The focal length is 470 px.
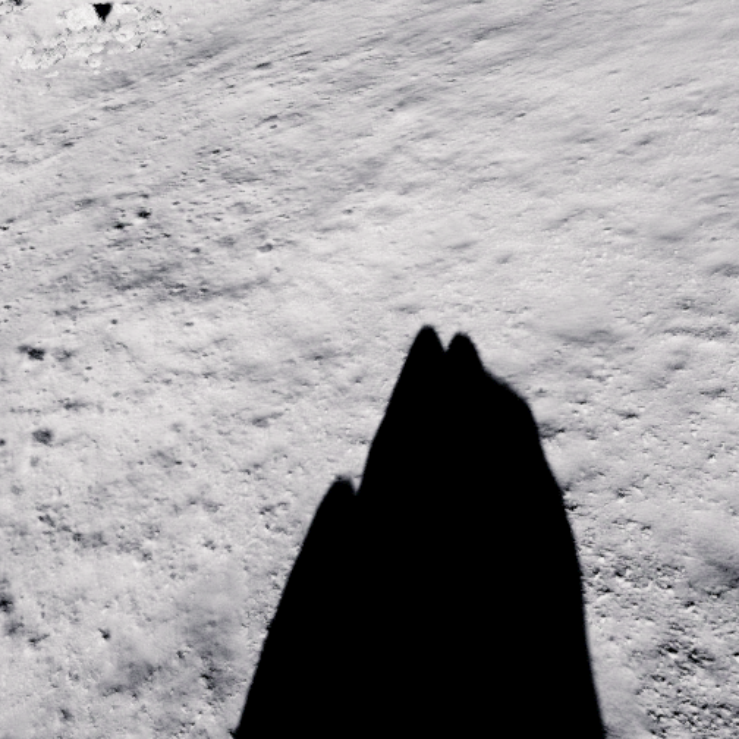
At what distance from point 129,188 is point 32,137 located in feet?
47.3

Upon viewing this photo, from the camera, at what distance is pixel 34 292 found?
16255 millimetres

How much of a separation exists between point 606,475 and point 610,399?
1.30 metres

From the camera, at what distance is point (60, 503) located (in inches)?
436

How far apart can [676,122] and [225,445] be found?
40.6 ft

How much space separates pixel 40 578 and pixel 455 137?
48.1 ft

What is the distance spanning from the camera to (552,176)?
35.7 feet

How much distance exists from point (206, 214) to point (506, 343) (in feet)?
38.1

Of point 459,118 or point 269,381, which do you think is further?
point 459,118

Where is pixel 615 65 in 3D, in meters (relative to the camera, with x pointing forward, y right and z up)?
(11.94, 6.61, 8.19)

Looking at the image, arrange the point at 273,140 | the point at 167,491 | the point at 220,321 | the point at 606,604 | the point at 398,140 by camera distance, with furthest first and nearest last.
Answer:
the point at 273,140, the point at 398,140, the point at 220,321, the point at 167,491, the point at 606,604

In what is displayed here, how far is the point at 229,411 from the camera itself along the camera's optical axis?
36.0 ft

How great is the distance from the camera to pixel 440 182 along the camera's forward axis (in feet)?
40.7

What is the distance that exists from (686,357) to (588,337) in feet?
4.99

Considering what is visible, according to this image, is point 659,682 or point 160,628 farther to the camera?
point 160,628

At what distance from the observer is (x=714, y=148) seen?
930cm

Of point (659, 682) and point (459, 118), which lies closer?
point (659, 682)

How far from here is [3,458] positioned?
12372 mm

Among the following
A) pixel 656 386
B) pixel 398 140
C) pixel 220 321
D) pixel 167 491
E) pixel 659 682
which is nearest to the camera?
pixel 659 682

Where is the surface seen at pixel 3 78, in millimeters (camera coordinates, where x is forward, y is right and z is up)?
(30680, -24828, 19825)

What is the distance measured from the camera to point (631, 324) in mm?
8172

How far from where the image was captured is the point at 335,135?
15.6 meters

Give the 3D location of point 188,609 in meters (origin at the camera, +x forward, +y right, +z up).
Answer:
(8.64, -3.17, -4.17)
